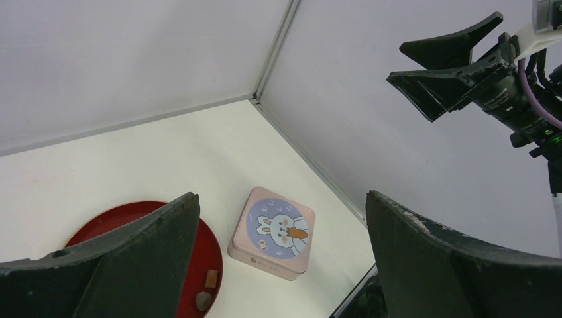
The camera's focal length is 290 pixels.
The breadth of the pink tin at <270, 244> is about 18 cm.
